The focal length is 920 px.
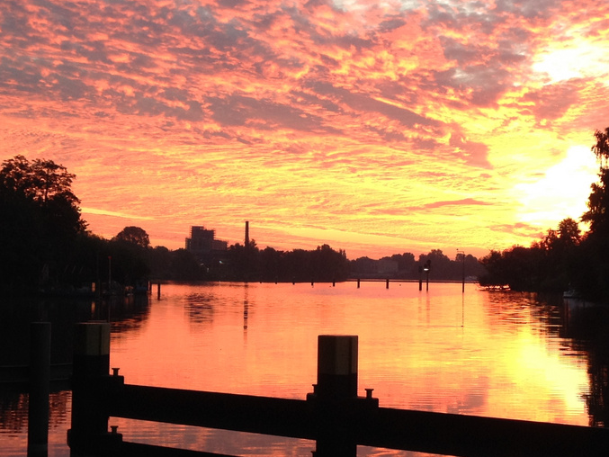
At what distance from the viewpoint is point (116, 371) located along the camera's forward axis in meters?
9.81

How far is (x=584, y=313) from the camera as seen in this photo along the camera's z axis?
72.3m

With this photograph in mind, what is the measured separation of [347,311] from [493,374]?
44803 millimetres

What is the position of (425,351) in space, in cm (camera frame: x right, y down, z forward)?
(443, 448, 3296)

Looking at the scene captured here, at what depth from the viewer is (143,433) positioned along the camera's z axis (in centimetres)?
1628

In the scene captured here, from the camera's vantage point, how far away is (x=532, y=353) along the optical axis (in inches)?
1275

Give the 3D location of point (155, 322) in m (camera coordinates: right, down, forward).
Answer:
(-8.50, 5.44, 53.88)

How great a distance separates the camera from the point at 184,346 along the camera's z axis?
3452 cm

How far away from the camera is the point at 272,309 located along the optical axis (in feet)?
240

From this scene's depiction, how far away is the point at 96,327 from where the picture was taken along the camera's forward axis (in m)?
9.53

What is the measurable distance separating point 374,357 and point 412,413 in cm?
2287

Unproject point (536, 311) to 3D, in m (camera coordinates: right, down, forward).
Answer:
(20.20, 7.27, 77.99)

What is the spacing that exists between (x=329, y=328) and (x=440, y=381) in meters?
22.4

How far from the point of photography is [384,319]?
58.0 meters

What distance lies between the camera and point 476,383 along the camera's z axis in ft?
74.4
